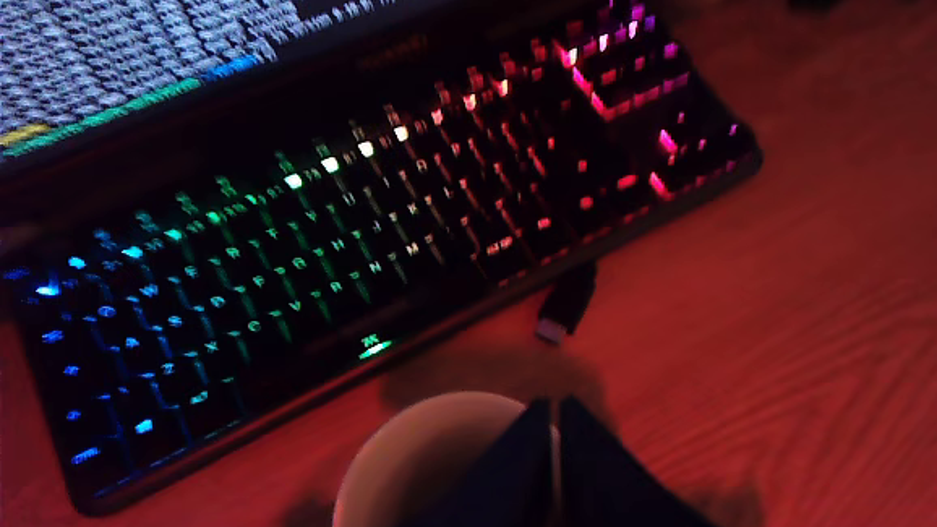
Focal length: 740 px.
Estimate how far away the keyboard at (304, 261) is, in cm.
34.4
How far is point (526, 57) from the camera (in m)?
0.387
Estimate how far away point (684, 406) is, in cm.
32.8
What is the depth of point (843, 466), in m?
0.313
